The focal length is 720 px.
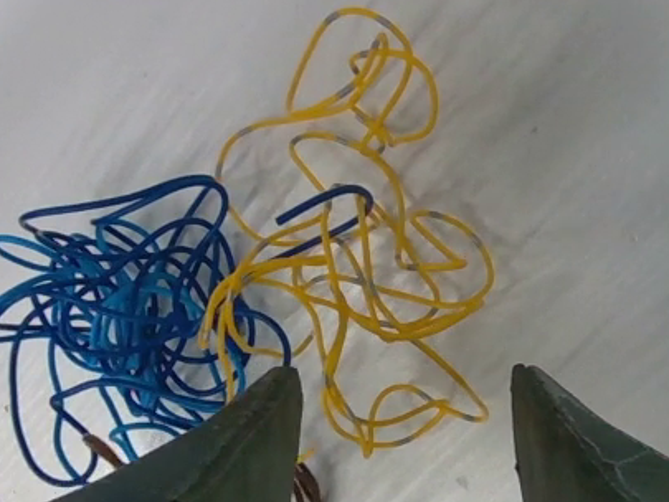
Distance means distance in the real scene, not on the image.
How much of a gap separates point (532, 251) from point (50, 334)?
14.2cm

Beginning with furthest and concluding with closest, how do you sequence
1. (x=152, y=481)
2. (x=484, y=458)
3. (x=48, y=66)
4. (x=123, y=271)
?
(x=48, y=66), (x=123, y=271), (x=484, y=458), (x=152, y=481)

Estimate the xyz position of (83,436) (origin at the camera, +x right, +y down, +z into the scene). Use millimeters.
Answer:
(-82, 62, 241)

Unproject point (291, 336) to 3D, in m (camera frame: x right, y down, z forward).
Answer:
(-0.012, 0.024, 0.203)

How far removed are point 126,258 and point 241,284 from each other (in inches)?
1.41

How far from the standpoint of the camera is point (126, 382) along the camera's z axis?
21.3 centimetres

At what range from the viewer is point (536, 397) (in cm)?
11.4

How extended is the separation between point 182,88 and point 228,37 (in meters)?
0.021

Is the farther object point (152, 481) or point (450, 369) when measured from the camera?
point (450, 369)

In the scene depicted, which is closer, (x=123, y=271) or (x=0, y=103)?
(x=123, y=271)

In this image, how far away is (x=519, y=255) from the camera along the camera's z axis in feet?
0.565

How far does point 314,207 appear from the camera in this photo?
0.197 metres

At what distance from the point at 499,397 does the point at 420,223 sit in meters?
0.049

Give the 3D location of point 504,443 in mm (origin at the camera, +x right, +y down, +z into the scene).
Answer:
(44, 49, 177)

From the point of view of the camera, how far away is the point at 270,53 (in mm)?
200

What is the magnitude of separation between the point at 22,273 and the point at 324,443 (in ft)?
0.398

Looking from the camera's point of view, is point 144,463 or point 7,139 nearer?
point 144,463

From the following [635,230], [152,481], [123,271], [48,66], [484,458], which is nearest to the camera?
[152,481]

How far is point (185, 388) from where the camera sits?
21.5 cm

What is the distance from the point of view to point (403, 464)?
0.625 ft

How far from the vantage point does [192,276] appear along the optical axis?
0.208 meters

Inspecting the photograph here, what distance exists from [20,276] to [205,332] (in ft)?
0.276

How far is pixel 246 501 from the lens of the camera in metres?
0.093
